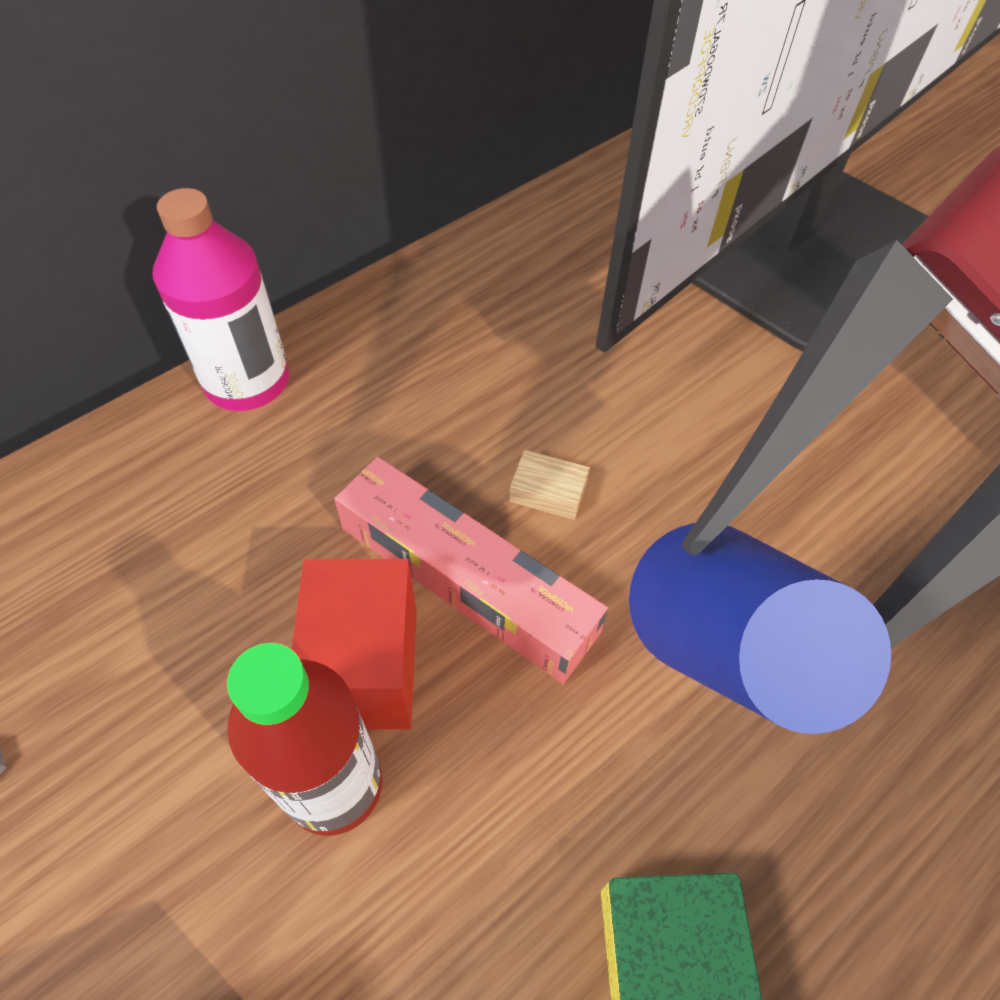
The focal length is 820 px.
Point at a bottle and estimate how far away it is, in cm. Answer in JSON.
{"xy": [218, 305], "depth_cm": 53.5}
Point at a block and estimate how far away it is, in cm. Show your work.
Position in the image: (549, 484)
Edge pixels: (515, 474), (582, 493)
Apparent size = sqrt((582 - 515)**2 + (493 - 474)**2) = 70 px
Physical size ~ 4.8 cm
Distance = focal length * physical size / apparent size = 820 * 4.8 / 70 = 56.2 cm
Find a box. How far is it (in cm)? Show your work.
Position in the image: (472, 568)
Edge pixels: (352, 482), (589, 648)
Apparent size = sqrt((589 - 352)**2 + (648 - 482)**2) = 289 px
Physical size ~ 18.9 cm
Distance = focal length * physical size / apparent size = 820 * 18.9 / 289 = 53.6 cm
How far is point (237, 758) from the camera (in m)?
0.362
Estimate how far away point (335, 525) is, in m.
0.572
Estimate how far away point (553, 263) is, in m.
0.718
